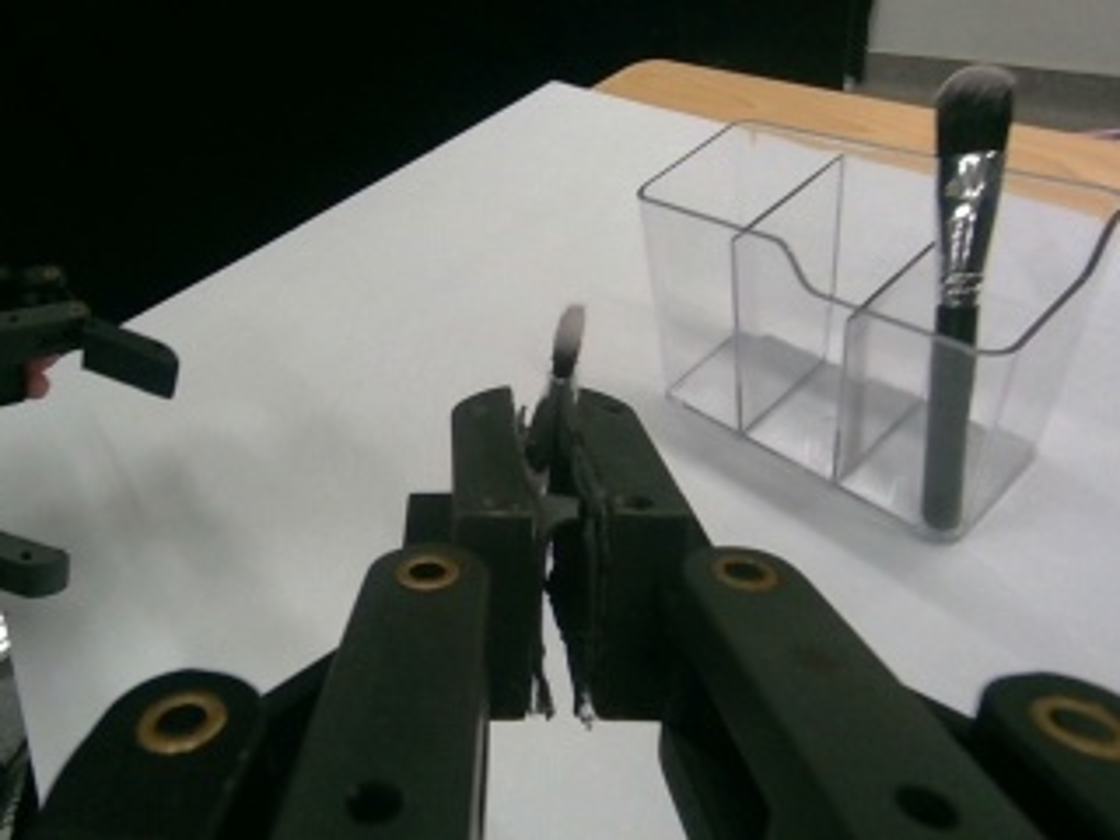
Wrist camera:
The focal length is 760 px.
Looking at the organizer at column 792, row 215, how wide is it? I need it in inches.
About 5.4 in

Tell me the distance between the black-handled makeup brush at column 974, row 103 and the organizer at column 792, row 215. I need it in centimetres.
About 5.8 cm

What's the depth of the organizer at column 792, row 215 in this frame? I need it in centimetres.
About 26.0 cm

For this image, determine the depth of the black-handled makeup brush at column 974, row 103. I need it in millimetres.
About 219 mm

